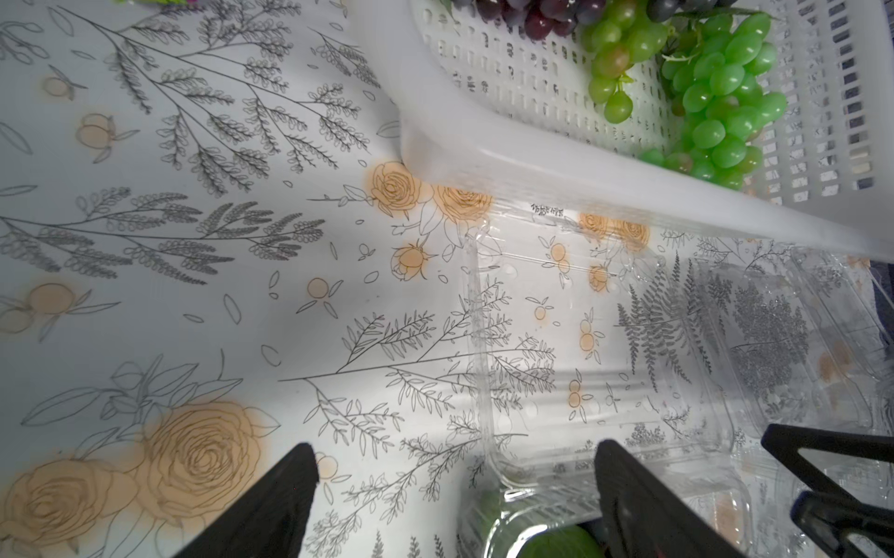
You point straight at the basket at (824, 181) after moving 27.0 centimetres right and 4.4 centimetres up.
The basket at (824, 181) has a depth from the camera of 22.7 centimetres.
